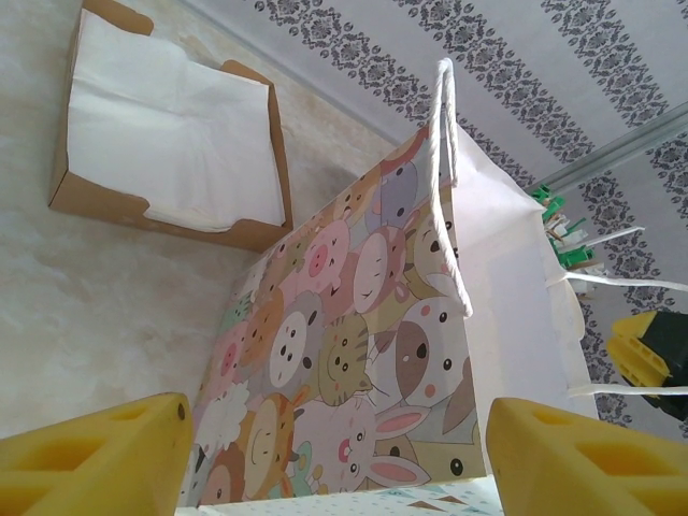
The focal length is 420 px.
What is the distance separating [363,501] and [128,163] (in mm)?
315

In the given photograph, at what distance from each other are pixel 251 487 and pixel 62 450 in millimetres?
187

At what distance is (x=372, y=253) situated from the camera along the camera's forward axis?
0.806ft

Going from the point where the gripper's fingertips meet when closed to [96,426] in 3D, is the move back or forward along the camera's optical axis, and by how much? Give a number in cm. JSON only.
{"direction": "back", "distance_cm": 2.0}

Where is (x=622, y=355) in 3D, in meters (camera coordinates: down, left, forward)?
(0.093, -0.285, 0.416)

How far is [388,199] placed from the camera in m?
0.259

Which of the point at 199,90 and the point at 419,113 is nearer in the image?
the point at 199,90

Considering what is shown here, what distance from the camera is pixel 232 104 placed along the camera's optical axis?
461 mm

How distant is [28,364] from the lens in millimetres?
288

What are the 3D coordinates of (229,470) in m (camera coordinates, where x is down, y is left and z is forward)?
(0.129, 0.066, 0.259)

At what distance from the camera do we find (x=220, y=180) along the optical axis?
0.410 metres

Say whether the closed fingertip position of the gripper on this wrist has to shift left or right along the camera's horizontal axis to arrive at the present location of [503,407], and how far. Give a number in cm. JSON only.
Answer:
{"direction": "right", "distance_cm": 3.3}

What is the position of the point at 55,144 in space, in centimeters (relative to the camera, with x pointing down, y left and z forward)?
(-10.1, 24.4, 36.3)

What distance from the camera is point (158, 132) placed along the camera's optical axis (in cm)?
38.5

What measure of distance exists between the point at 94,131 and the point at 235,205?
5.21 inches

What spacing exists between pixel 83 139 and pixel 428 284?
0.304 m

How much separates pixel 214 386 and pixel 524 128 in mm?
771

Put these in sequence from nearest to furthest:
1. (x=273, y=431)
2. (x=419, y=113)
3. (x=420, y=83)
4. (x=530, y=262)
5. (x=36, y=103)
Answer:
(x=273, y=431) < (x=530, y=262) < (x=36, y=103) < (x=420, y=83) < (x=419, y=113)

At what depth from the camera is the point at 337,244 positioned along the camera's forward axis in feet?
0.929

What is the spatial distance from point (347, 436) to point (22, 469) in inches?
5.84

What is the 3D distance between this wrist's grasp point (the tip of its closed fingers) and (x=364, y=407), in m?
0.105

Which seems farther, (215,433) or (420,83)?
(420,83)

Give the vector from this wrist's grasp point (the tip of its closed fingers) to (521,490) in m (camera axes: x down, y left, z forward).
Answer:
(0.009, -0.034, -0.016)

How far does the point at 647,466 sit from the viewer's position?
6.6cm

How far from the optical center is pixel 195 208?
377mm

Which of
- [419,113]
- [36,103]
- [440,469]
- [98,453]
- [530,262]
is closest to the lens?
[98,453]

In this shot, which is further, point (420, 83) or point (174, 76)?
point (420, 83)
